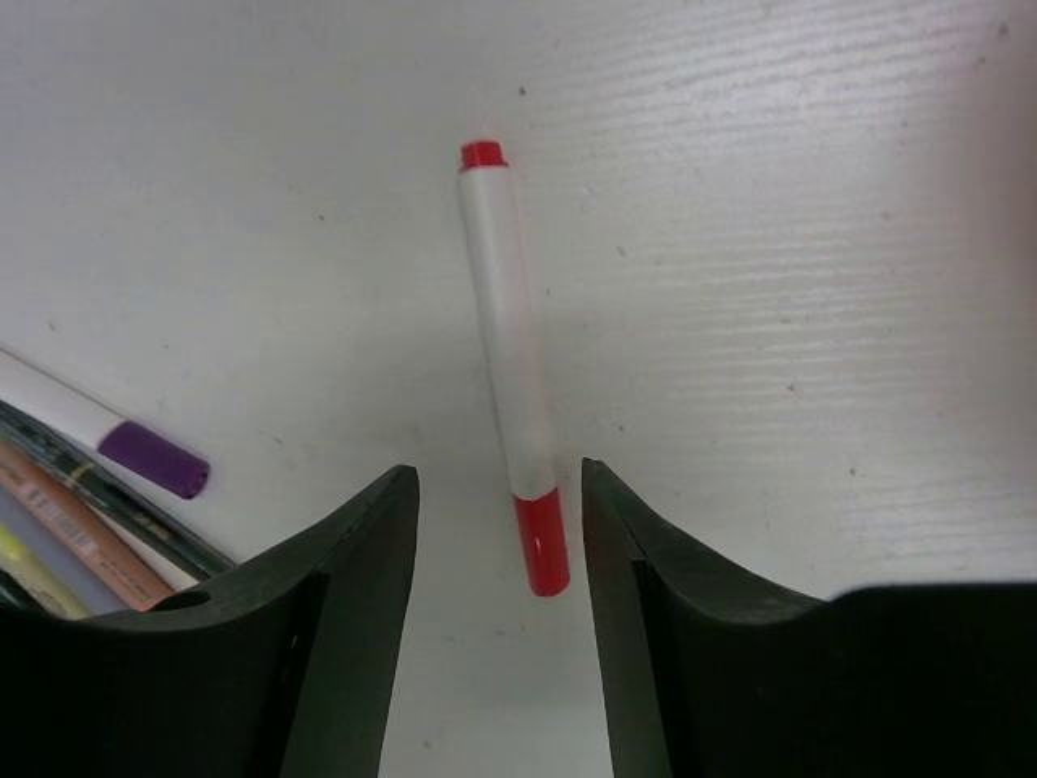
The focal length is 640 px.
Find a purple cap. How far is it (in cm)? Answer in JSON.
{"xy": [132, 444], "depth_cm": 19.2}
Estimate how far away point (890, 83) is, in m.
0.14
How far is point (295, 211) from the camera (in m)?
0.17
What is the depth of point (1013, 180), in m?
0.15
